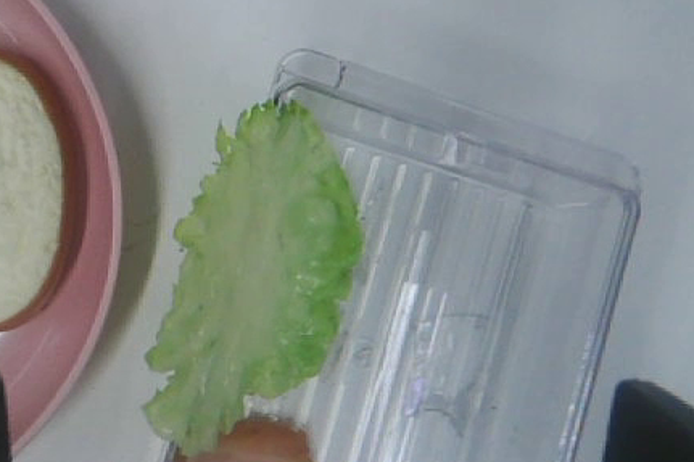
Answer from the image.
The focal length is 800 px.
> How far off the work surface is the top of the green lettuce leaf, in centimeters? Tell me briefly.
The top of the green lettuce leaf is 8.6 centimetres above the work surface.
